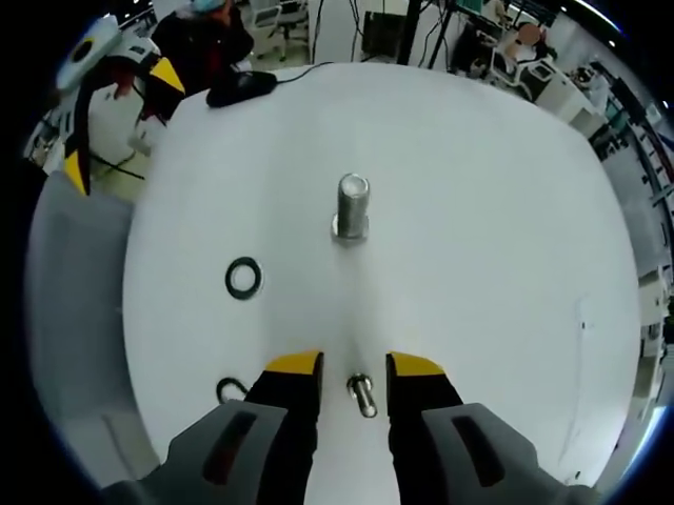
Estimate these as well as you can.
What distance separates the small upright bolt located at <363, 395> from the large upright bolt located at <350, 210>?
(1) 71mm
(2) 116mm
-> (2) 116mm
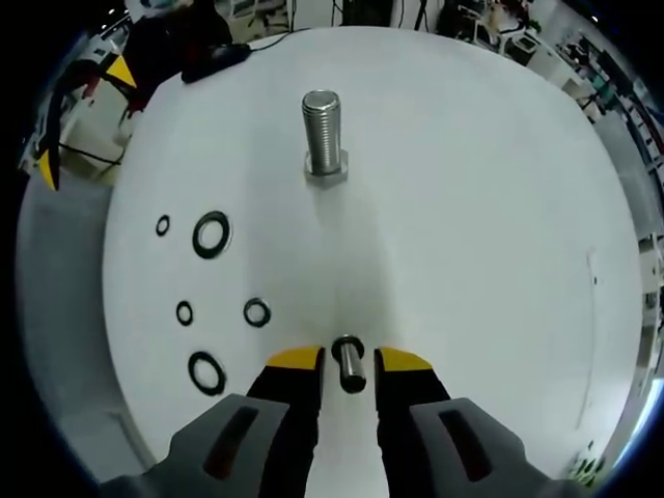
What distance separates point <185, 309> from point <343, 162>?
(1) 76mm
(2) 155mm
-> (2) 155mm
